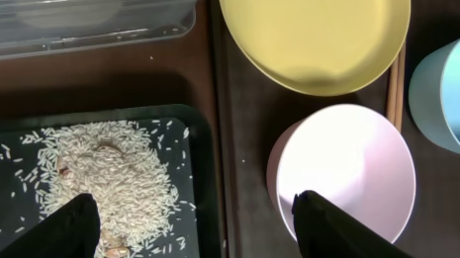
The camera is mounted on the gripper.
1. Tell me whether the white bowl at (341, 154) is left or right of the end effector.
right
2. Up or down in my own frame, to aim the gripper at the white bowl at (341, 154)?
down
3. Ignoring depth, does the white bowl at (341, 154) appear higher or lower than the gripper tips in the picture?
higher
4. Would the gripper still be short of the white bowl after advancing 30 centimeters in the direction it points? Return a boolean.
false
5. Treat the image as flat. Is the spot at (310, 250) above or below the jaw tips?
below
